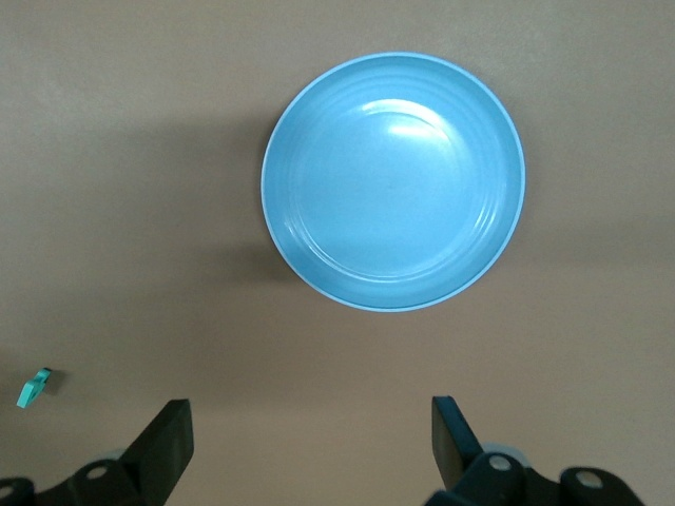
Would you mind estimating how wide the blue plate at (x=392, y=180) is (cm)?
about 19.5 centimeters

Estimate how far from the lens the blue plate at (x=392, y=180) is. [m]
about 0.323 meters

